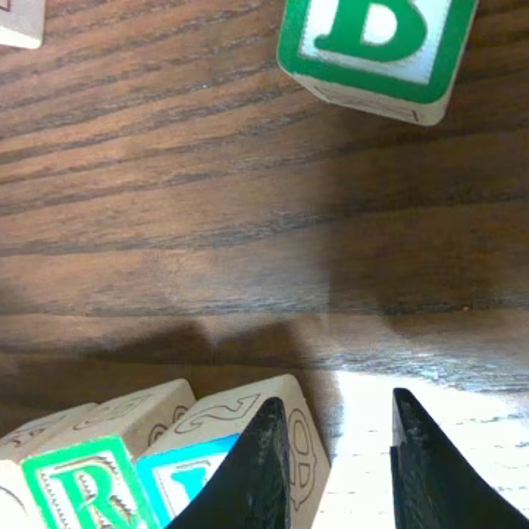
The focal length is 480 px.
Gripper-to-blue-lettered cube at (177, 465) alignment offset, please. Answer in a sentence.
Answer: Move the gripper 31 millimetres to the left and 9 millimetres down.
